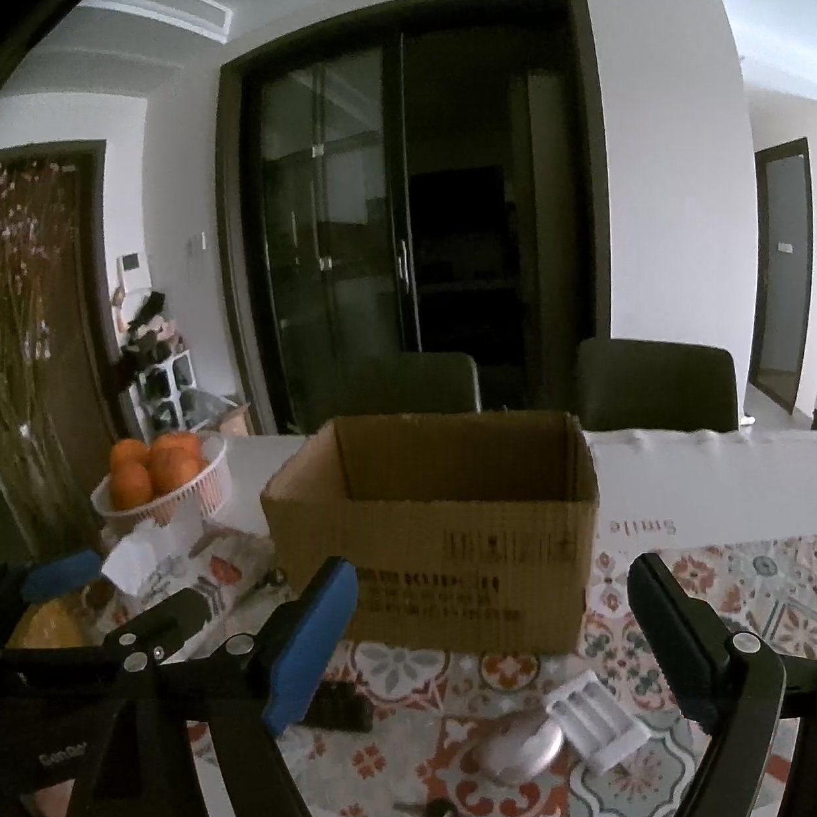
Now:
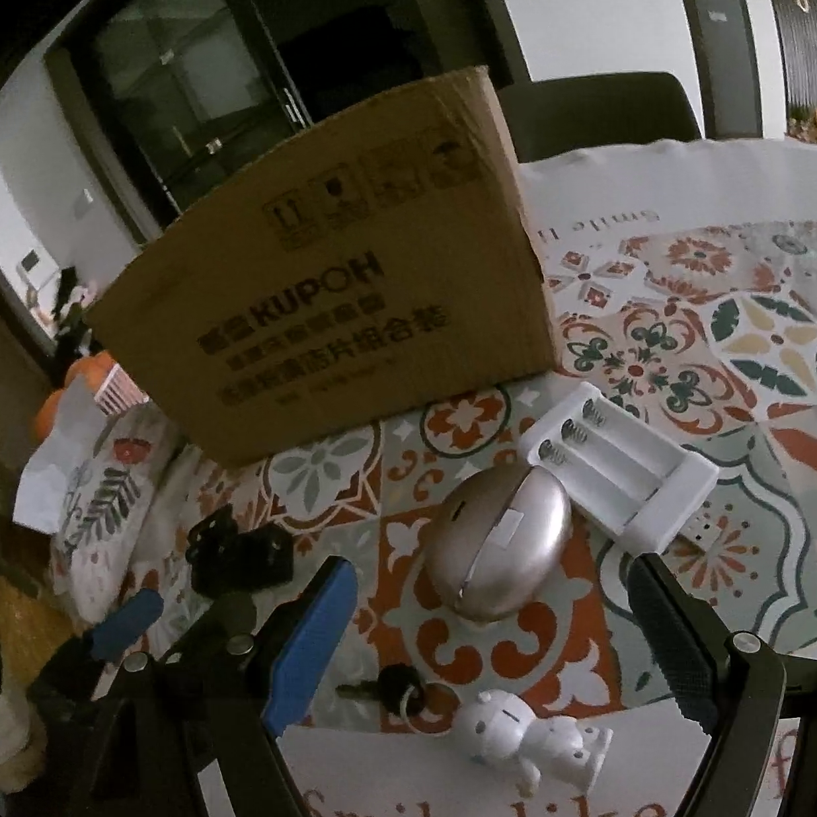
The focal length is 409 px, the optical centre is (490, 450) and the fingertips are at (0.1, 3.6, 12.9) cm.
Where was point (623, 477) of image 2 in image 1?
[596, 729]
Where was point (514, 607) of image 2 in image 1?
[519, 782]
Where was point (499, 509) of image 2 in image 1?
[527, 734]
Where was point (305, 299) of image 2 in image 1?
[444, 583]
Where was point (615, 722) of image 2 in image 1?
out of view
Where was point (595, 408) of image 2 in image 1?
[590, 687]
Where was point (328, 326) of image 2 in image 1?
[450, 600]
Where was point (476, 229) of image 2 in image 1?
[559, 584]
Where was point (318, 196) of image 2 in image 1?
[481, 542]
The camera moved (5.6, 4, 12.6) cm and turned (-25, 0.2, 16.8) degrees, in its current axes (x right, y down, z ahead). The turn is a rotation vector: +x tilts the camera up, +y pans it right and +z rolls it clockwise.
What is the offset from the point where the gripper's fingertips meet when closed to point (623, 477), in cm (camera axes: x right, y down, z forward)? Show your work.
Match in image 1: (596, 729)
Lens distortion: too large to triangulate
Estimated depth ≈ 15.5 cm
Right of the camera ≈ 5.2 cm
Down from the camera ≈ 1.1 cm
From the fingertips = (right, down, depth) - fingertips = (5.2, 1.1, 15.5) - (0.1, 3.6, 12.9) = (5.1, -2.5, 2.6) cm
Between the fingers? no
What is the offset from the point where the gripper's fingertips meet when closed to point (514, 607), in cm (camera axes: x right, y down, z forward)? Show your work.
Match in image 1: (519, 782)
Lens distortion: too large to triangulate
Estimated depth ≈ 12.9 cm
Right of the camera ≈ 0.8 cm
Down from the camera ≈ 5.2 cm
From the fingertips = (right, down, depth) - fingertips = (0.8, 5.2, 12.9) - (0.1, 3.6, 12.9) = (0.7, 1.6, 0.0) cm
Between the fingers? maybe
